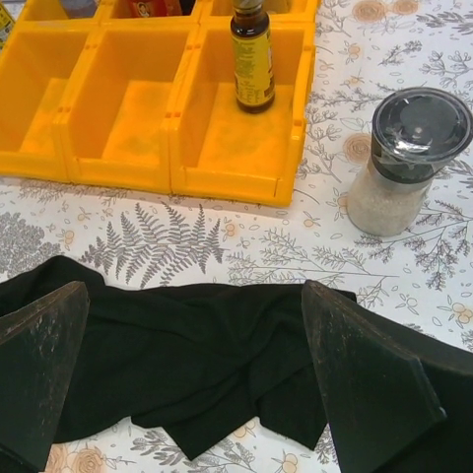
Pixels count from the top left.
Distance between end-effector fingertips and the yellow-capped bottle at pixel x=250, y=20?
298 millimeters
